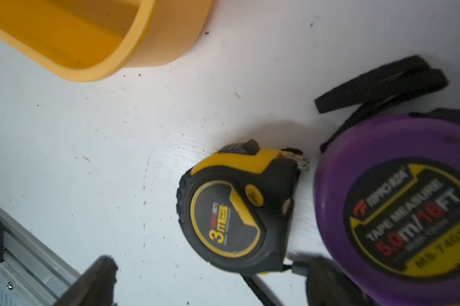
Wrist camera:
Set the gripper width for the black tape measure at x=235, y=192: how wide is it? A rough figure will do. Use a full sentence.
The breadth of the black tape measure at x=235, y=192 is about 2 inches.
